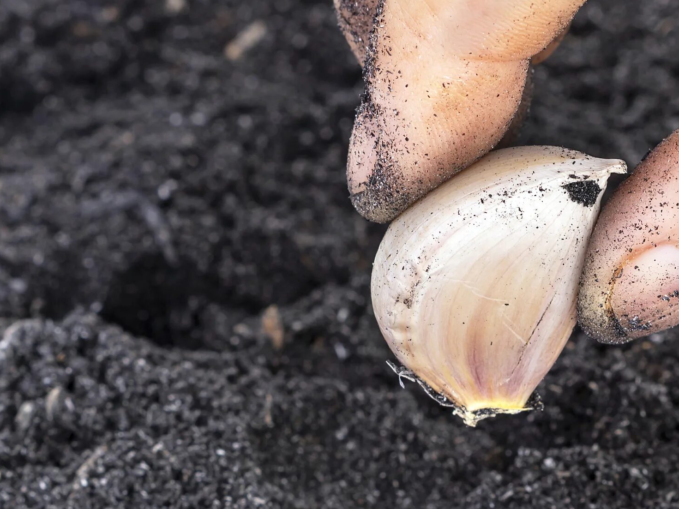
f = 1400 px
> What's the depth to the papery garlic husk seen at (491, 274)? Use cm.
15.0
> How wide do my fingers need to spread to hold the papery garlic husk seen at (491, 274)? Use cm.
2.3
